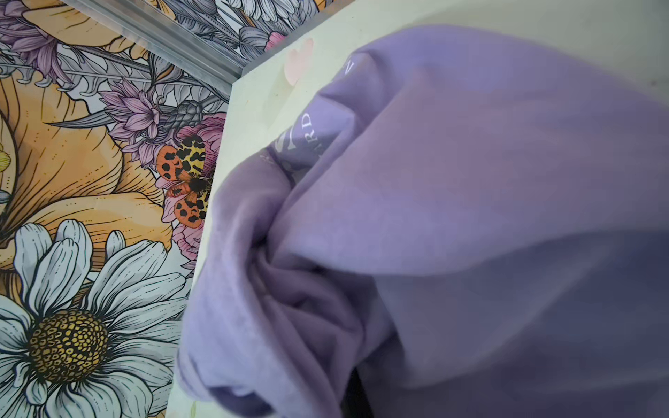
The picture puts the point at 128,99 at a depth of 0.351 meters.
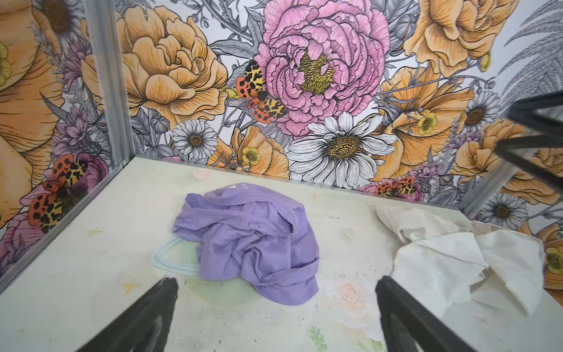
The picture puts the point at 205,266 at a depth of 0.343 meters.
